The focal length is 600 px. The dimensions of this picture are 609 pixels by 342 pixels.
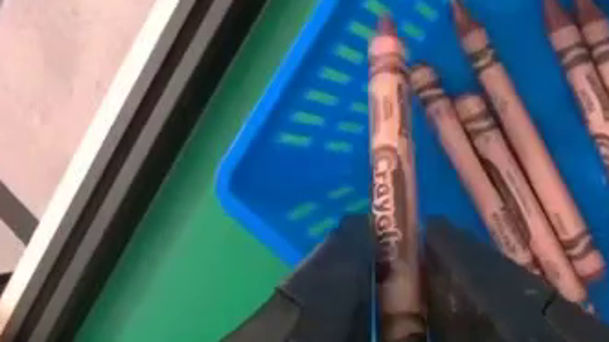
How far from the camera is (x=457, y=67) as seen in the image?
18.1 centimetres

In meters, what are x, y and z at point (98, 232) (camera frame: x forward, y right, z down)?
(0.229, -0.076, 0.023)

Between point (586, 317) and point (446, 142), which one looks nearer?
point (586, 317)

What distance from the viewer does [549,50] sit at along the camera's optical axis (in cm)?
17.1

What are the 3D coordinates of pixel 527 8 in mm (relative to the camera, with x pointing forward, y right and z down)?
(173, 67, -49)

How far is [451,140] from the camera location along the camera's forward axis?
0.18 metres

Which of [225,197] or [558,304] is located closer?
[558,304]

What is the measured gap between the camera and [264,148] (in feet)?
0.51

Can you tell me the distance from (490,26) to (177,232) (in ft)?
0.45

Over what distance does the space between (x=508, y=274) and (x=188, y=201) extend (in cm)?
16.7

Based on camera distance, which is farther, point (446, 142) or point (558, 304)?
point (446, 142)

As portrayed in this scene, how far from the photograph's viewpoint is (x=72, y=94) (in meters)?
1.19

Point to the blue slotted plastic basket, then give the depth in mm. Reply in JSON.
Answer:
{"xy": [324, 151], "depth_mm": 181}

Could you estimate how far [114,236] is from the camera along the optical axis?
233 millimetres

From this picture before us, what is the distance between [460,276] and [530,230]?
97mm

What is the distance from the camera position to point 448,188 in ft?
0.61

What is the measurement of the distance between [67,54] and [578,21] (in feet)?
3.86

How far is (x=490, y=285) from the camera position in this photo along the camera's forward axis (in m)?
0.08
